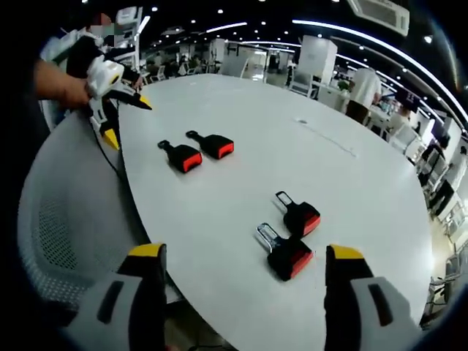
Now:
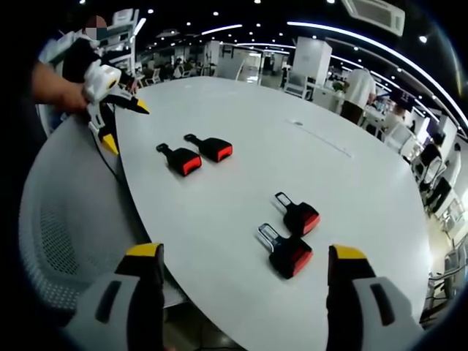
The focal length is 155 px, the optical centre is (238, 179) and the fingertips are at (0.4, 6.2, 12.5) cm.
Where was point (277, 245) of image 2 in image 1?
[276, 246]
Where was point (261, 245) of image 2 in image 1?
[259, 245]
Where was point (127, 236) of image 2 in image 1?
[126, 234]
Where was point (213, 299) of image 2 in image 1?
[210, 298]
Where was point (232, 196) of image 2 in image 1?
[233, 194]
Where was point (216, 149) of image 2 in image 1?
[217, 146]
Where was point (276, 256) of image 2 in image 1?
[274, 257]
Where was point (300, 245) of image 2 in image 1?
[299, 246]
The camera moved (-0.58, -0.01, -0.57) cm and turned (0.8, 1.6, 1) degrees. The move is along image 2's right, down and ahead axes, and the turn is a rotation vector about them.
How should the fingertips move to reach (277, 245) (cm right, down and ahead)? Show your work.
Match in image 1: (276, 246)
Lens distortion: small
Without the rotation = (276, 246) rotated by (-0.8, -1.6, -1) degrees = (273, 247)
Parallax in x = 273 - 277 = -4 px, too small to triangulate
Estimated depth ≈ 19.6 cm
Right of the camera ≈ 5.4 cm
Down from the camera ≈ 9.2 cm
Offset = (right, down, depth) - fingertips = (5.4, 9.2, 19.6) - (0.4, 6.2, 12.5) = (5.0, 3.0, 7.1) cm
Between the fingers? no
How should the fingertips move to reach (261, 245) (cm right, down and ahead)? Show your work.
Match in image 1: (259, 245)
Lens distortion: small
Without the rotation = (259, 245) rotated by (-0.8, -1.6, -1) degrees = (256, 247)
Parallax in x = 256 - 261 = -5 px, too small to triangulate
Estimated depth ≈ 20.9 cm
Right of the camera ≈ 3.3 cm
Down from the camera ≈ 9.6 cm
Offset = (right, down, depth) - fingertips = (3.3, 9.6, 20.9) - (0.4, 6.2, 12.5) = (2.9, 3.4, 8.4) cm
Between the fingers? no
